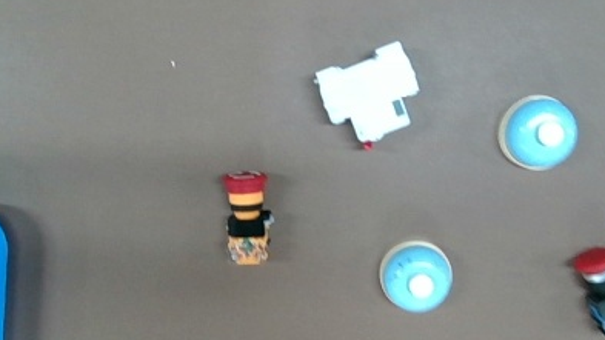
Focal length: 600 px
Question: camera to the glossy blue dome-shaped bell at (539,128) distance pls
In cm, please. Return JSON.
Answer: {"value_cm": 48.9}

Question: width of the glossy blue dome-shaped bell at (539,128)? In cm, please. Return JSON.
Answer: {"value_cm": 6.2}

